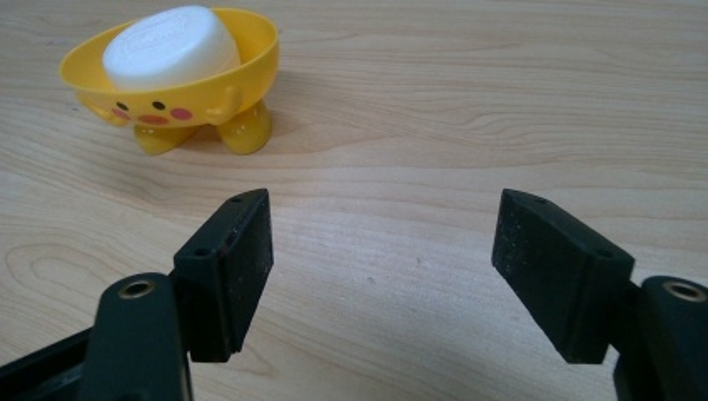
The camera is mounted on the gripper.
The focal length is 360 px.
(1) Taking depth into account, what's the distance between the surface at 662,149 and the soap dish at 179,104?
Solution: The estimated distance from the soap dish at 179,104 to the surface at 662,149 is 235 mm.
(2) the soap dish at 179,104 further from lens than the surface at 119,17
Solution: no
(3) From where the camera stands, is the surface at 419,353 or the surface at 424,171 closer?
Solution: Comparing how far the surface at 419,353 and the surface at 424,171 are from the camera, the nearer is the surface at 419,353.
